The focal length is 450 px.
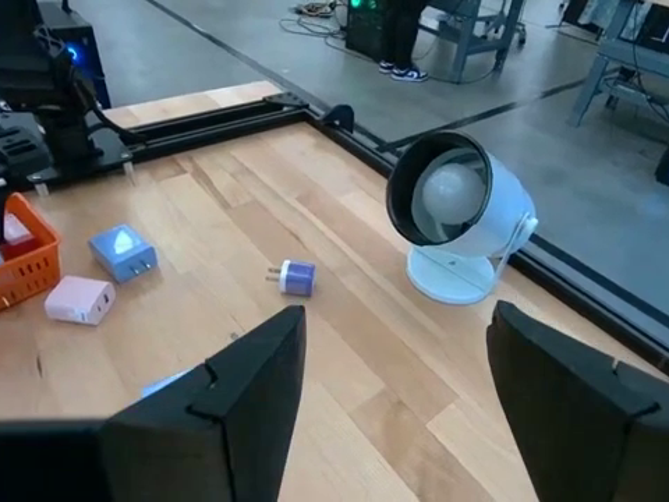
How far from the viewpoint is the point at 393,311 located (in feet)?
1.59

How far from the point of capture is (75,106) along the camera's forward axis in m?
0.58

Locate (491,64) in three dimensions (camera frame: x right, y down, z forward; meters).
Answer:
(1.343, -1.590, 3.776)

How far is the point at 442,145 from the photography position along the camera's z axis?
0.43 meters

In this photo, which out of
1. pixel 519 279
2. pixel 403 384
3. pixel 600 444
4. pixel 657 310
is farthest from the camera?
pixel 657 310

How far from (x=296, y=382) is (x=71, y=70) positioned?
0.60m

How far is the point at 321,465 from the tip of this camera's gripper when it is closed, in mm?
293

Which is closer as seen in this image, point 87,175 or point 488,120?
point 87,175

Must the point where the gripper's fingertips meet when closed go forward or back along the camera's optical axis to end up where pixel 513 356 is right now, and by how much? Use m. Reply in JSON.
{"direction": "back", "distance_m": 0.020}

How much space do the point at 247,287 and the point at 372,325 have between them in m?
0.14

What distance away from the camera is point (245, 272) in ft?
1.69

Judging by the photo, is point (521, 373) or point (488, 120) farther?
point (488, 120)

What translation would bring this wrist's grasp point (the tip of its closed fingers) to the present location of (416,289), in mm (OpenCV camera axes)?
(77, 26, 404)

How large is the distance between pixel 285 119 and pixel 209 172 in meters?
0.19

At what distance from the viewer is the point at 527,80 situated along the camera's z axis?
141.90 inches

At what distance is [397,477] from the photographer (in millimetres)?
354

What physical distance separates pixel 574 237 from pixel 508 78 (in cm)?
204.6

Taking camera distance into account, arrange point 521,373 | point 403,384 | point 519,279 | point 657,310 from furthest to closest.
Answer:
point 657,310 > point 519,279 > point 403,384 > point 521,373

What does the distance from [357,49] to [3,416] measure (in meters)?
3.77

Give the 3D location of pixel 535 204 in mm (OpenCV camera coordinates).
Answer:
(1017, -236, 2226)

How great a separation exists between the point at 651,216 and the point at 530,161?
691mm

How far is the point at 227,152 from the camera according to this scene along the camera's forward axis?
0.71 m

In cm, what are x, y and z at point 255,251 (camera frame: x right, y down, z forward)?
(-9.2, 0.1, 54.3)

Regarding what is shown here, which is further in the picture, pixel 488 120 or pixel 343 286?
pixel 488 120

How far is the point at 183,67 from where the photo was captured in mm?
3186

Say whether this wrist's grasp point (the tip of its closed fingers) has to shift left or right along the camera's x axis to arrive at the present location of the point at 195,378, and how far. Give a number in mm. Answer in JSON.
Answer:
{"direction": "left", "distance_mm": 38}

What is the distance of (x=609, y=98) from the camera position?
3.22 meters
